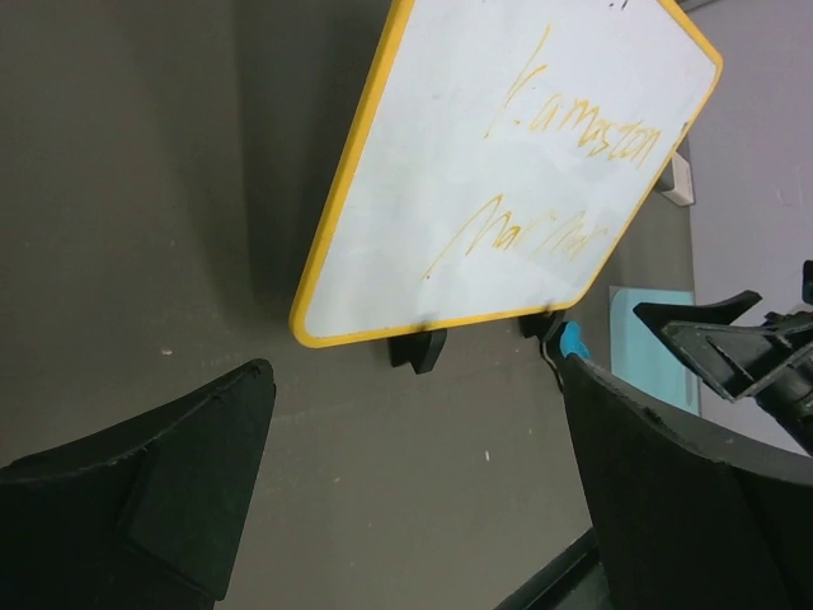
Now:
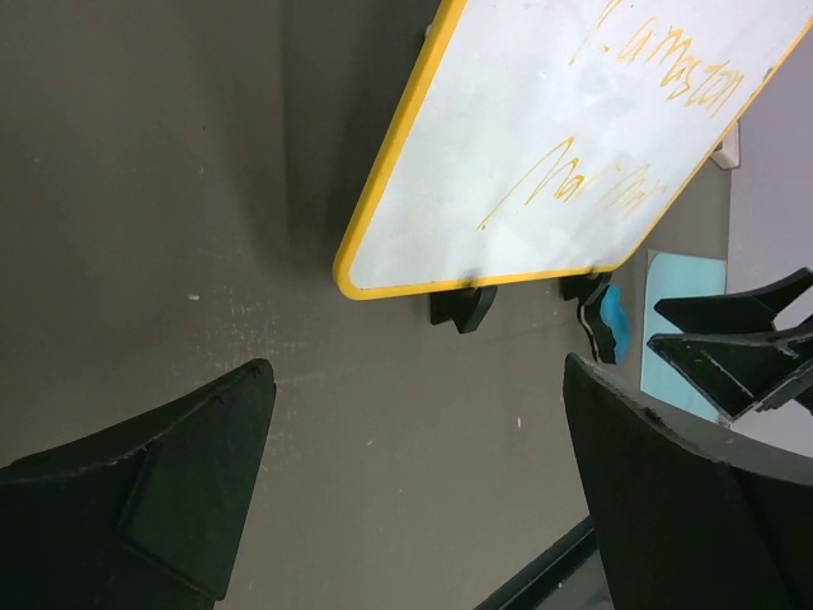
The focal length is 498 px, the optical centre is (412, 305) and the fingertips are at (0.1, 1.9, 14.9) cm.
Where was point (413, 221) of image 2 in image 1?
[359, 276]
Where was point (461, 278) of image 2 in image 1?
[414, 324]
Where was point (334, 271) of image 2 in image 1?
[290, 322]
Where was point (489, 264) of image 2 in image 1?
[440, 309]
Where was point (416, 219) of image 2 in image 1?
[361, 274]
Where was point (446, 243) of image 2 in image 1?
[394, 293]
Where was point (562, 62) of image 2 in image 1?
[477, 137]
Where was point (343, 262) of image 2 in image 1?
[297, 314]
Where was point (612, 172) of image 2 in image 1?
[548, 221]
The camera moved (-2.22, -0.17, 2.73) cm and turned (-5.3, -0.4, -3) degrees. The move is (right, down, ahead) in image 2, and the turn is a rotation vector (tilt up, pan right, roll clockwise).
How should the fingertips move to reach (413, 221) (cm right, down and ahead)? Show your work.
Match in image 1: (359, 276)
Lens distortion: small
With the camera's turn undone = (359, 276) rotated by (5.3, 0.4, 3) degrees = (365, 227)
Disparity in x = 365 - 413 = -48 px
Pixels from centre = 365 - 412 = -47 px
Depth = (focal length * move right - pixels from centre * move ahead) / disparity = (498 * (-2.22) - (-47) * 2.73) / (-48) = (-1105.56 - (-128.31)) / (-48) = -977.25 / (-48) = 20.4 cm
Right of the camera = (x - centre x) * depth / focal length = (413 - 412) * 20.4 / 498 = 0.0 cm
Down from the camera = (y - centre y) * depth / focal length = (221 - 305) * 20.4 / 498 = -3.4 cm
From the fingertips = (right, down, depth) - fingertips = (0.0, -3.4, 20.4) - (0.1, 1.9, 14.9) = (-0.1, -5.3, 5.5) cm
Is that point where the fingertips would close? no
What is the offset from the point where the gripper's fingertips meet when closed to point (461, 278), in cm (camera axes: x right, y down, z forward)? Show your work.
Match in image 1: (414, 324)
Lens distortion: small
With the camera's turn undone = (414, 324) rotated by (5.3, 0.4, 3) degrees = (418, 278)
Disparity in x = 418 - 461 = -43 px
Pixels from centre = 418 - 412 = 6 px
Depth = (focal length * move right - pixels from centre * move ahead) / disparity = (498 * (-2.22) - 6 * 2.73) / (-43) = (-1105.56 - 16.38) / (-43) = -1121.94 / (-43) = 26.1 cm
Right of the camera = (x - centre x) * depth / focal length = (461 - 412) * 26.1 / 498 = 2.6 cm
Down from the camera = (y - centre y) * depth / focal length = (278 - 305) * 26.1 / 498 = -1.4 cm
From the fingertips = (right, down, depth) - fingertips = (2.6, -1.4, 26.1) - (0.1, 1.9, 14.9) = (2.5, -3.3, 11.2) cm
Is that point where the fingertips would close? no
